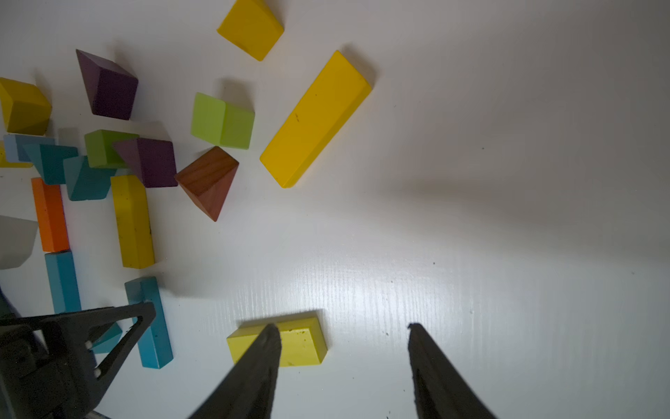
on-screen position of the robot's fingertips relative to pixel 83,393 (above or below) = Above
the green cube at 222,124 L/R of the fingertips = Left
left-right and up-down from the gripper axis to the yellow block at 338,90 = Left by 3 mm, then up by 82 mm
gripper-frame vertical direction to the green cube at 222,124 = Up
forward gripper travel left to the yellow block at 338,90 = 103 mm
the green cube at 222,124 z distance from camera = 168 mm
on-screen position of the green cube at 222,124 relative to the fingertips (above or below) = Above
